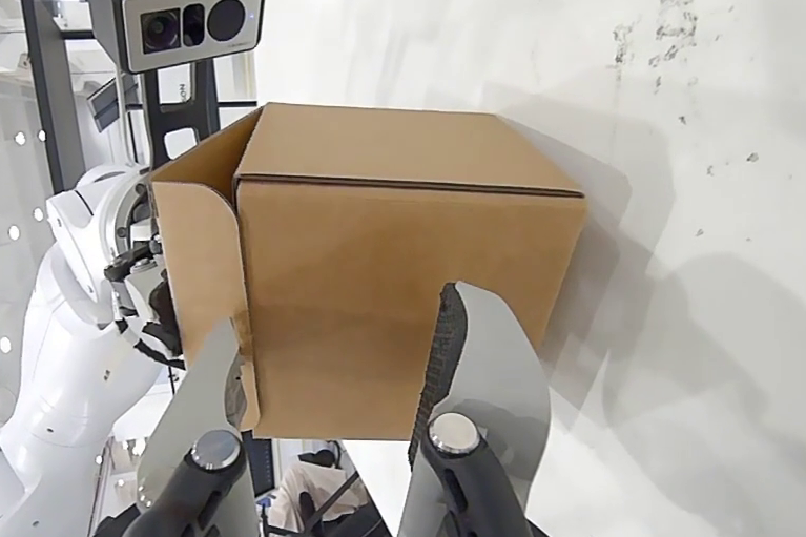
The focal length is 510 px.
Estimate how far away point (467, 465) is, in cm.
8.1
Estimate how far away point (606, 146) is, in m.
0.128
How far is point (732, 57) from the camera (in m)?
0.093
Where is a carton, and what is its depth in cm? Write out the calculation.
Position in the image: (374, 284)
Edge pixels: (168, 267), (565, 279)
Span in pixels = √((565 - 168)² + (279 - 267)²) = 397 px
True span ≈ 9.9 cm
Depth = focal length × true span / span in pixels = 510 × 9.9 / 397 = 12.7 cm
